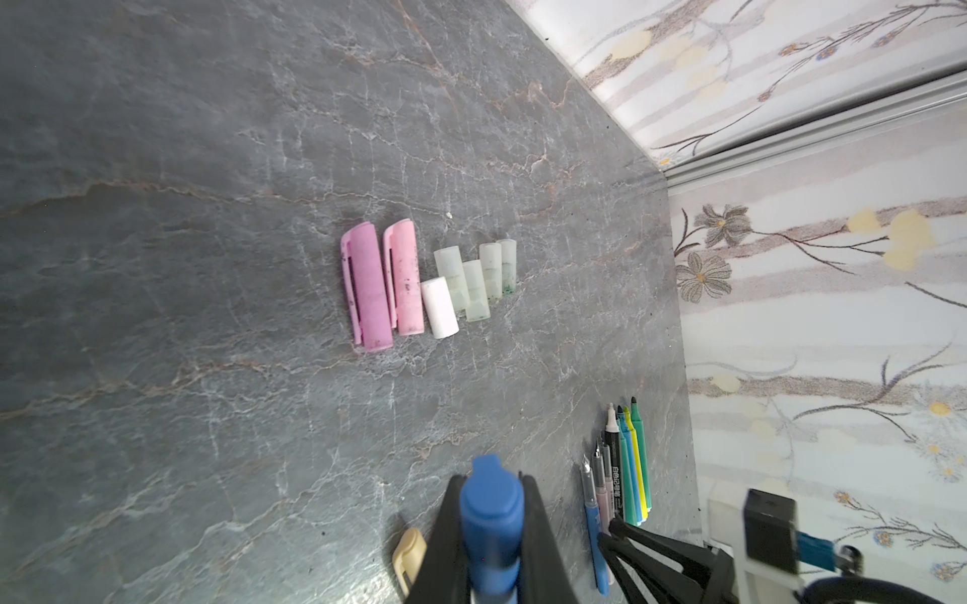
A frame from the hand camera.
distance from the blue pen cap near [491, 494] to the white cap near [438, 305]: 5 inches
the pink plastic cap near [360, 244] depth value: 6 inches
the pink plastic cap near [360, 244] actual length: 2 inches
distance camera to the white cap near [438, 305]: 7 inches
